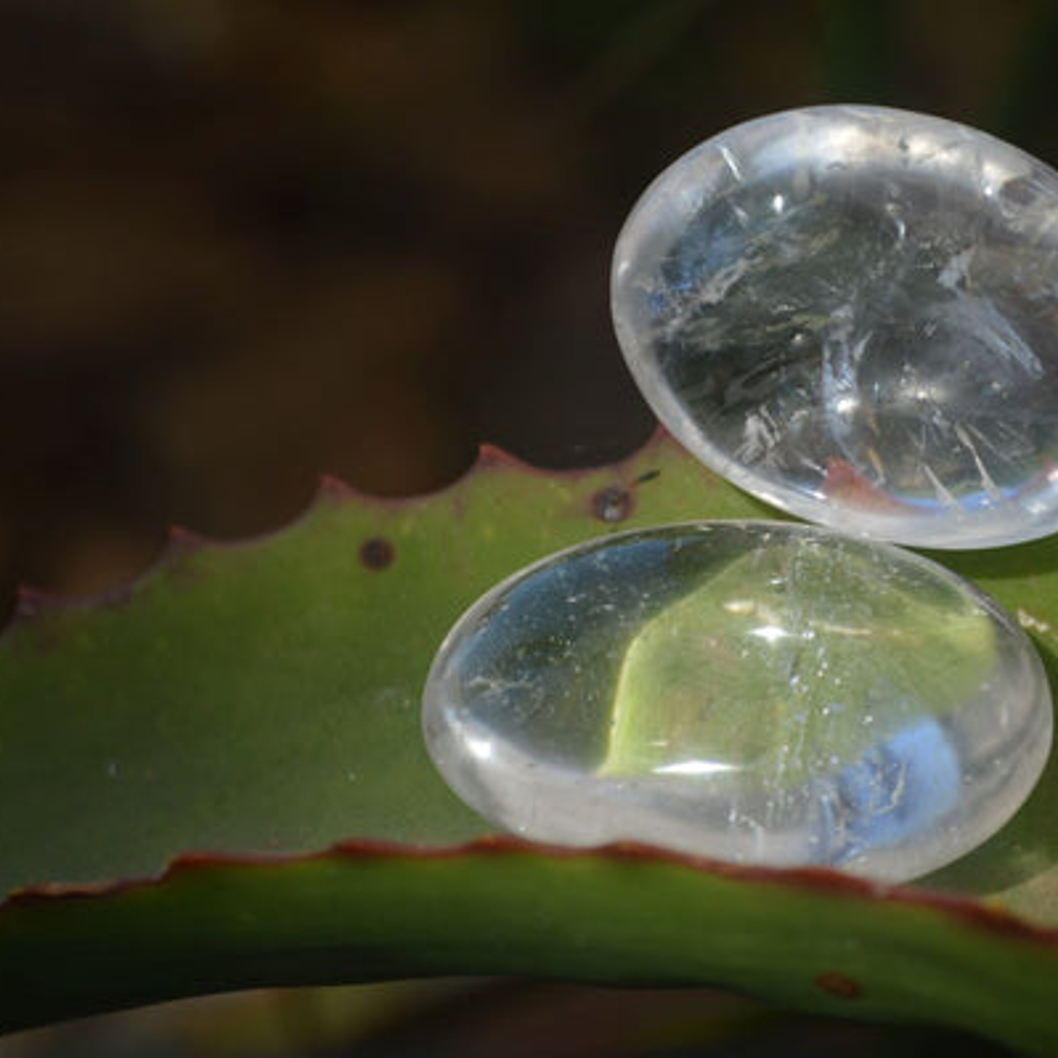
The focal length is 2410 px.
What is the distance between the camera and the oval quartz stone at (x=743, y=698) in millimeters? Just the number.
210
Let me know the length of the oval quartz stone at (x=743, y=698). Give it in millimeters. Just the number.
54
